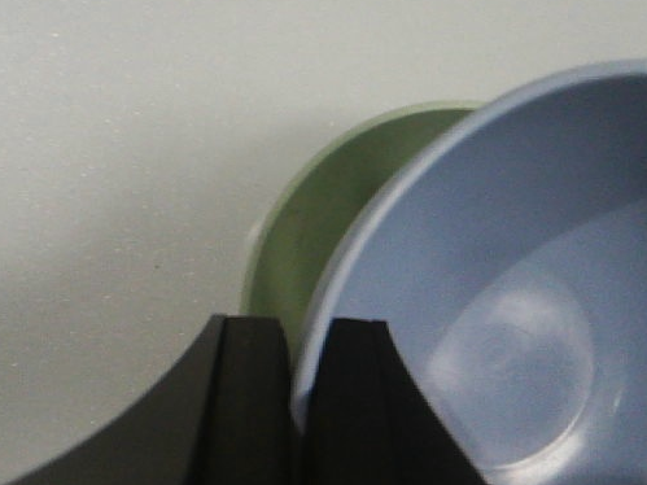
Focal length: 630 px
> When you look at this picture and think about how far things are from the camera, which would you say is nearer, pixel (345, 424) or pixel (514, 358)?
pixel (345, 424)
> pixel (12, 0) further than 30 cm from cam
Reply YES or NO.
NO
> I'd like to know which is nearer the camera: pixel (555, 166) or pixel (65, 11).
pixel (555, 166)
